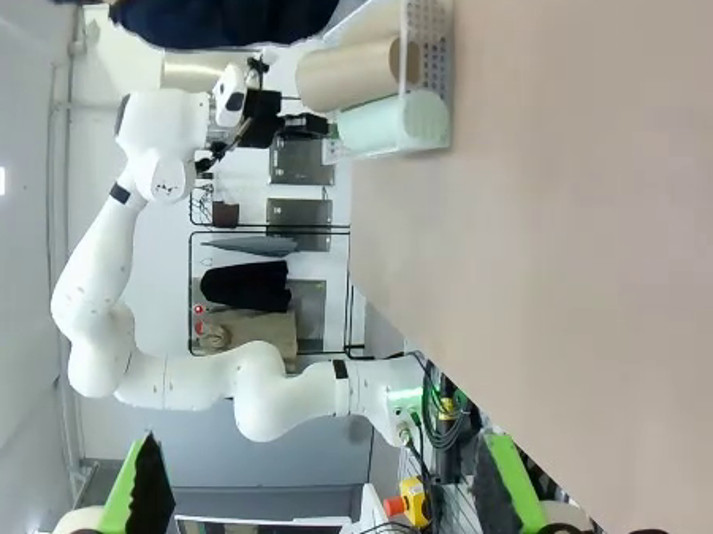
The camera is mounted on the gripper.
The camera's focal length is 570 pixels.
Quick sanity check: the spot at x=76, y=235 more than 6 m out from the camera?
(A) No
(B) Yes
A
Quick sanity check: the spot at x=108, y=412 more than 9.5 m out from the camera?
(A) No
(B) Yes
A
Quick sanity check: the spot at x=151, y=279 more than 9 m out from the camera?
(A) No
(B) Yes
A
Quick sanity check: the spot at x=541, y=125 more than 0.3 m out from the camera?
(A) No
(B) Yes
B
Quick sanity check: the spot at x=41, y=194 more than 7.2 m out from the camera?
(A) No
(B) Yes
A
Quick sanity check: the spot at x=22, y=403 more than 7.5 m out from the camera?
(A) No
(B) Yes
A
